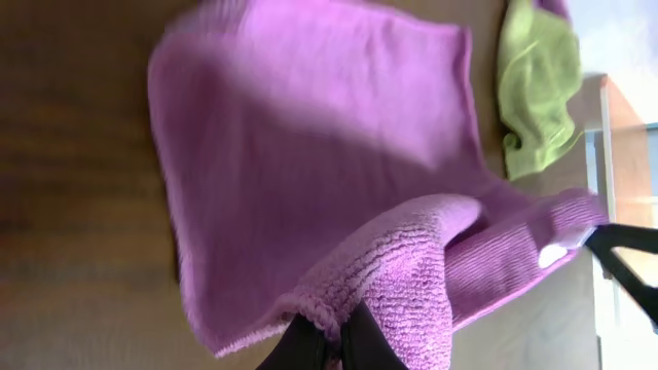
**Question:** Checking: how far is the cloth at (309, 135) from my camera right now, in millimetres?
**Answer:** 198 millimetres

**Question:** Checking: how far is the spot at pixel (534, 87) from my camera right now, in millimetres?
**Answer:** 444 millimetres

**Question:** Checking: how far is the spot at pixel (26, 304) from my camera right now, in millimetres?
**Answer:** 111 millimetres

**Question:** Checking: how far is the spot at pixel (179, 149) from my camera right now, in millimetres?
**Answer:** 147 millimetres

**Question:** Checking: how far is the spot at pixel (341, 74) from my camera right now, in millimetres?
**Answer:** 219 millimetres

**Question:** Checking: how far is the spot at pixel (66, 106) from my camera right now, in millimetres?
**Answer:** 120 millimetres

